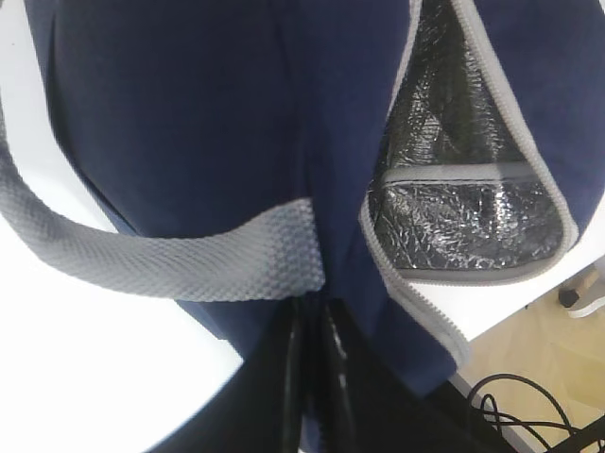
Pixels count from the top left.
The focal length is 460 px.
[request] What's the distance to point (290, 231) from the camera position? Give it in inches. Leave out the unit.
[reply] 4.1
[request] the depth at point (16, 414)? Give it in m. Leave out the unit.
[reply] 0.265
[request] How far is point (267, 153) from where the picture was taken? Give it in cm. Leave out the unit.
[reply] 11.2
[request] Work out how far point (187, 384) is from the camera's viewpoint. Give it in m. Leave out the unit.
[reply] 0.295
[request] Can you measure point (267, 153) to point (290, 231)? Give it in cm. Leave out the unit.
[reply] 2.1
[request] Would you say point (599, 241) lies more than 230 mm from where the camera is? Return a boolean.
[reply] True
